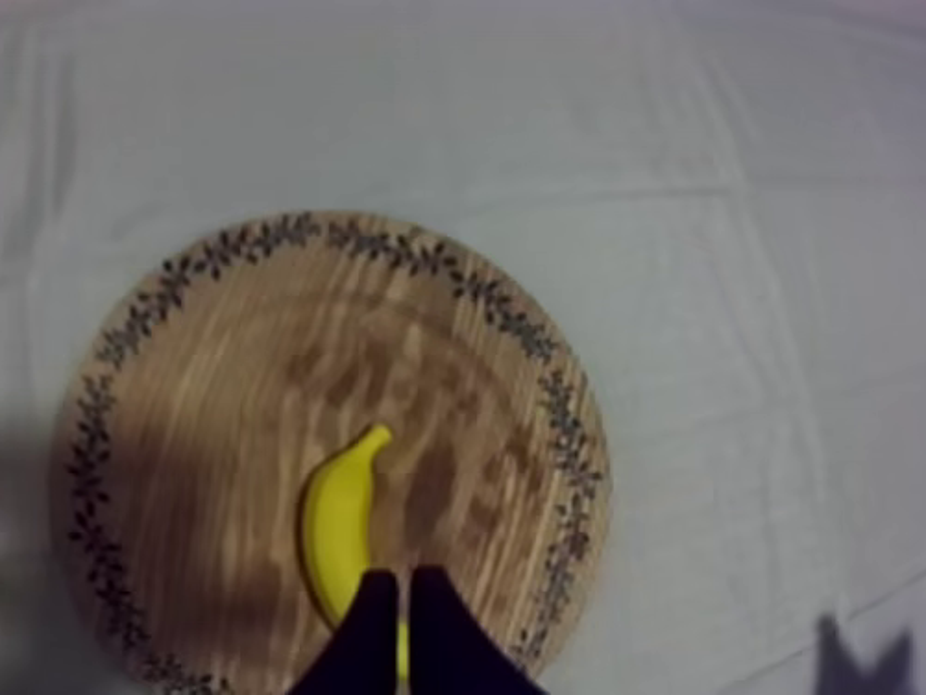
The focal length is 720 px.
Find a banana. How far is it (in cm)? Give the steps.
Pixel: (342, 481)
Edge pixels: (322, 612), (351, 447)
Size in pixels = sqrt((351 - 322)**2 + (612 - 447)**2) = 168 px
Actual size ~ 10.1 cm
Distance = focal length * actual size / size in pixels = 720 * 10.1 / 168 = 43.3 cm
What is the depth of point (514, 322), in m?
0.471
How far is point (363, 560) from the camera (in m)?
0.406
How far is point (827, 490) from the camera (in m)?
0.479
